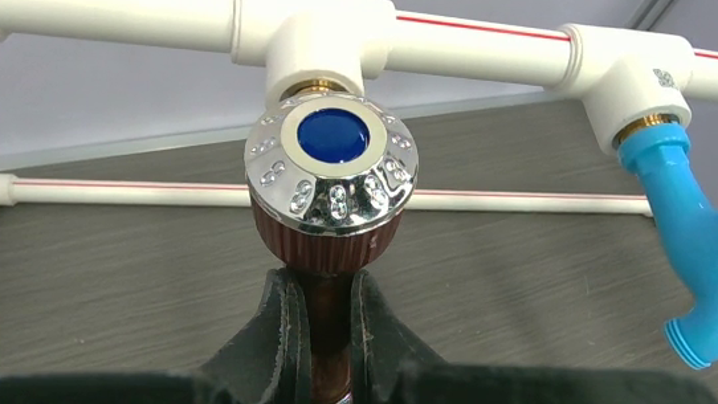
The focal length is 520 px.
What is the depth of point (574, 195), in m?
0.720
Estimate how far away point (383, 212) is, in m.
0.106
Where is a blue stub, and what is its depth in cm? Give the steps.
Location: (333, 135)
Endpoints: (297, 135), (368, 135)
Apparent size = 368 - 297 = 71 px
Physical size ≈ 1.5 cm
Depth = focal length × physical size / apparent size = 520 × 1.5 / 71 = 11.0 cm
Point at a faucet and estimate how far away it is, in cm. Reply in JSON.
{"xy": [713, 245], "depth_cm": 19.2}
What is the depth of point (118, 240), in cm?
56.4
